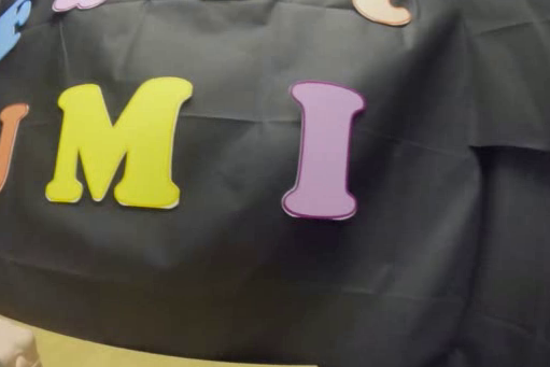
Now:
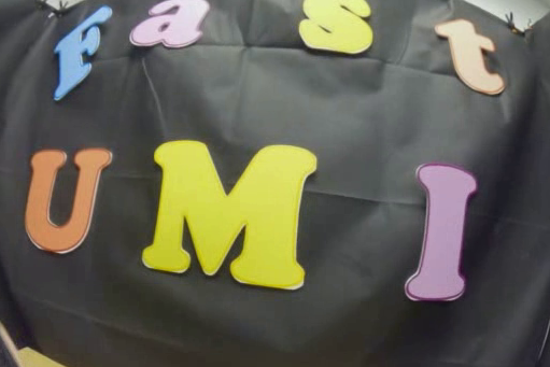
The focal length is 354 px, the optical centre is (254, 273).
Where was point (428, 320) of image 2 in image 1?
[318, 242]
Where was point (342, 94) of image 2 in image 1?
[228, 30]
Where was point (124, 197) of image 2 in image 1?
[35, 142]
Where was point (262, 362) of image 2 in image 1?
[152, 285]
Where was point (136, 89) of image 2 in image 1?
[52, 49]
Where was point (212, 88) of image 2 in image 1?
[110, 38]
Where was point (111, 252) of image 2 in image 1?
[24, 193]
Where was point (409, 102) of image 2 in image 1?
[296, 33]
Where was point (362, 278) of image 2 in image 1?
[234, 192]
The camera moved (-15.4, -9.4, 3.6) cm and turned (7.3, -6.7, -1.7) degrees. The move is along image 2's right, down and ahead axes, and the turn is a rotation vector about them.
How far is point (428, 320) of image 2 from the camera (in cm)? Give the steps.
Same point in image 1: (318, 242)
Lens distortion: too large to triangulate
Depth ≈ 66.6 cm
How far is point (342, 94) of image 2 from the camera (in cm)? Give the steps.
Same point in image 1: (228, 30)
Lens distortion: too large to triangulate
Depth ≈ 65.0 cm
